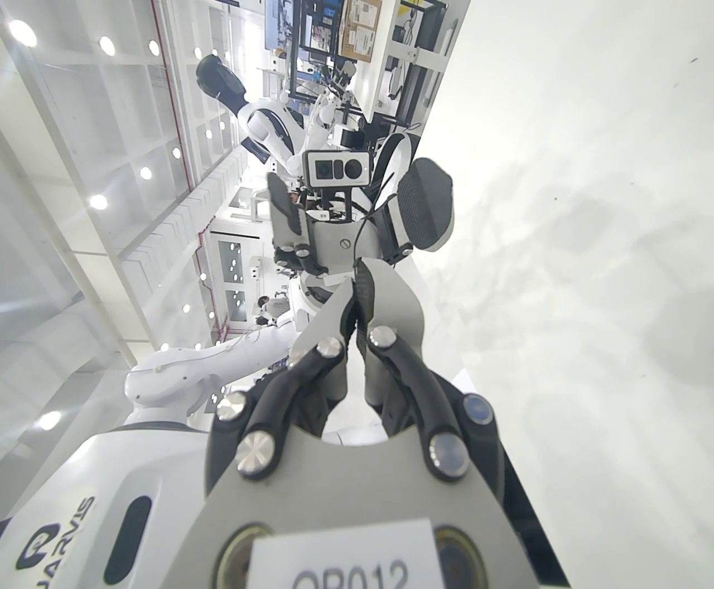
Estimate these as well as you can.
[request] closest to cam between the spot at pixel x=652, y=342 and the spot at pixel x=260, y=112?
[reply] I'd say the spot at pixel x=652, y=342.
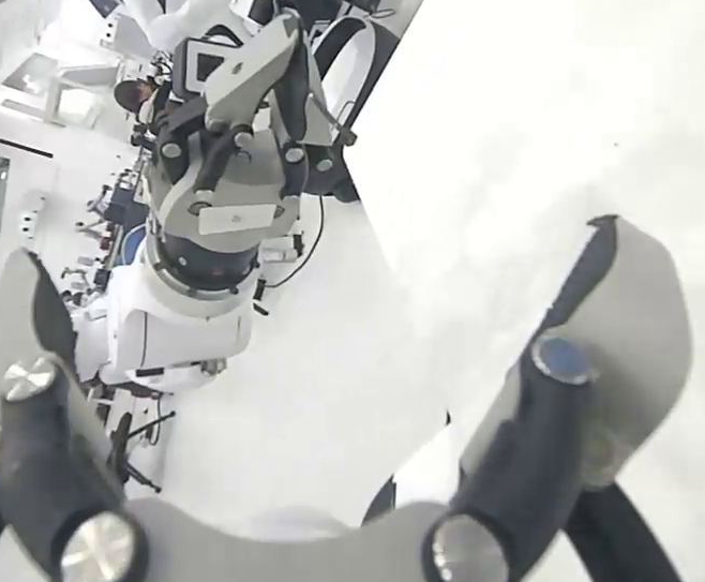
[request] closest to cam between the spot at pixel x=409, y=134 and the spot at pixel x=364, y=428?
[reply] I'd say the spot at pixel x=409, y=134.
